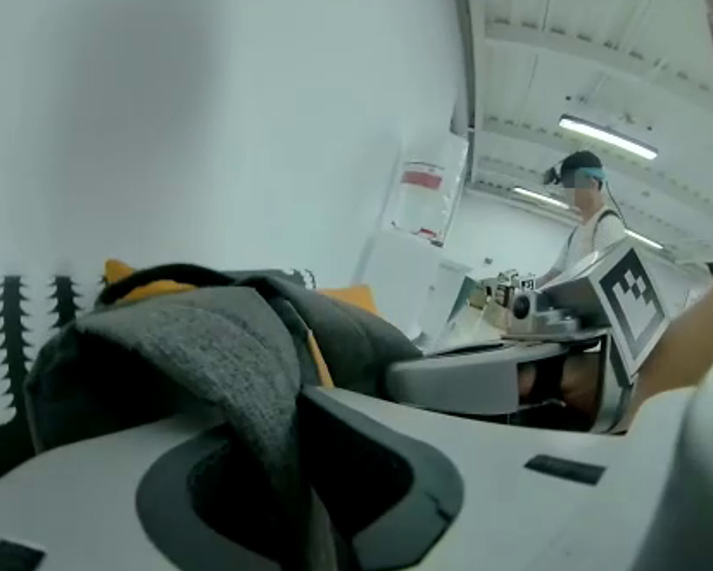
Between the spot at 292,26 and the spot at 69,237, the one that comes first in depth is the spot at 69,237.
In the comparison between the spot at 536,214 and the spot at 410,95, the closer to the camera is the spot at 410,95.
Seen from the camera, the spot at 451,302 lies at a depth of 2096 mm.
In terms of distance to the camera, between the spot at 513,80 and the spot at 344,264 the larger belongs to the spot at 513,80.
Straight-line distance, the spot at 513,80 to the spot at 451,302: 2625 mm.
